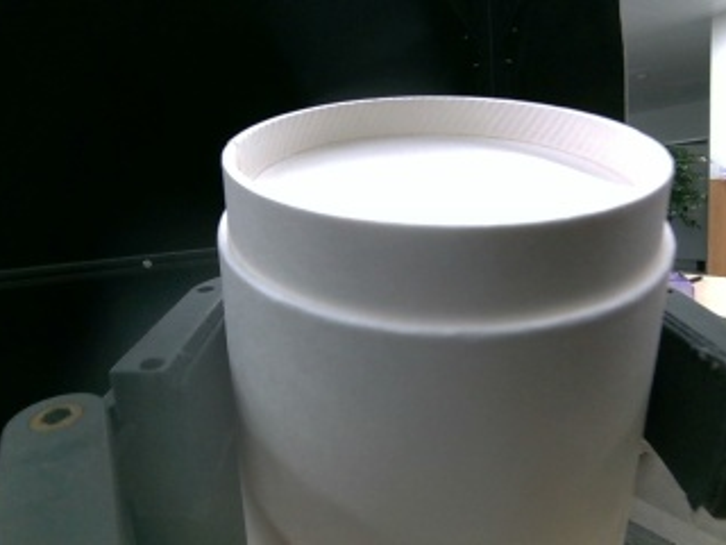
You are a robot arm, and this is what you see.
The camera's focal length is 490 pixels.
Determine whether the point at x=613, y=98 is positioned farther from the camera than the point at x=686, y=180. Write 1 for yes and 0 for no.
0
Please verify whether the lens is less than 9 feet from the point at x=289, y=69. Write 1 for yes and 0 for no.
1
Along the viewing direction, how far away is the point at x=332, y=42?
I'd say 4.3 feet.
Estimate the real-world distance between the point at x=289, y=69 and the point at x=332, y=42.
I get 0.5 feet.
